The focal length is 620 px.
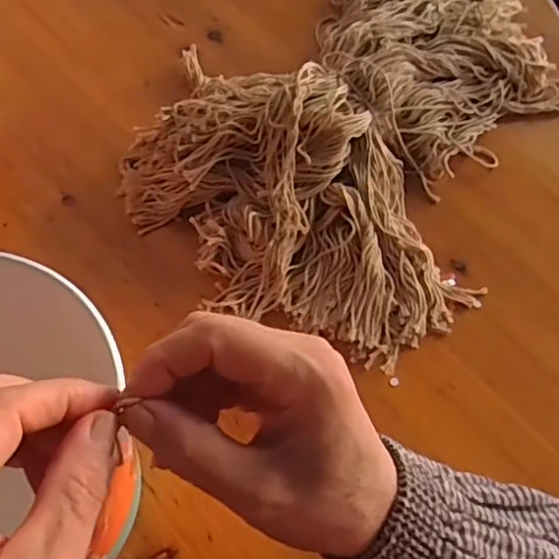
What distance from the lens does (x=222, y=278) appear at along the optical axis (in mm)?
437

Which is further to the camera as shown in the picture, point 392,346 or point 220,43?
point 220,43

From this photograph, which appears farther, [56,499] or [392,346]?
[392,346]

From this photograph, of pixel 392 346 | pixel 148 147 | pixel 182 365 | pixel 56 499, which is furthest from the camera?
pixel 148 147

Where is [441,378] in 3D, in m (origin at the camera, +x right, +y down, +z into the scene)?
(0.105, 0.064, 0.403)

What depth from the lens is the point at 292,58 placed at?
0.549 m

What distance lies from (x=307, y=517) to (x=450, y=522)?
0.216 ft

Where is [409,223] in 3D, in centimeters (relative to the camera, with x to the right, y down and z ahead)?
(9.6, -4.1, 45.9)

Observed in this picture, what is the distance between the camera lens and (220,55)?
1.803ft

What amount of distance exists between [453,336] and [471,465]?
0.084m

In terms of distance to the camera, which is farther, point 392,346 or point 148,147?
point 148,147

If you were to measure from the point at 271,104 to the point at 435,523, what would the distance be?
0.296 metres

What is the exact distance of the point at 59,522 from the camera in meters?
0.185

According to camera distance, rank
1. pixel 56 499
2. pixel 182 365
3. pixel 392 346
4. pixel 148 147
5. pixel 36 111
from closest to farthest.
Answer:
pixel 56 499 < pixel 182 365 < pixel 392 346 < pixel 148 147 < pixel 36 111

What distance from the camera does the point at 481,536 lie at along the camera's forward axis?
0.250 metres

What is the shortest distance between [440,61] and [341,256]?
0.591ft

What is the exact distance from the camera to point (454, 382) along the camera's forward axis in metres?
0.401

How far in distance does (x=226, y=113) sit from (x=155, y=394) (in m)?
0.274

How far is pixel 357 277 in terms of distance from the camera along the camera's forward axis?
1.395 feet

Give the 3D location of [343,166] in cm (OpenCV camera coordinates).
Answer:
(4.7, -8.3, 45.4)

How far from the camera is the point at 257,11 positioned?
59.0 cm

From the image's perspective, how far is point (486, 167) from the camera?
0.491m

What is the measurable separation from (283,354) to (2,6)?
20.85 inches
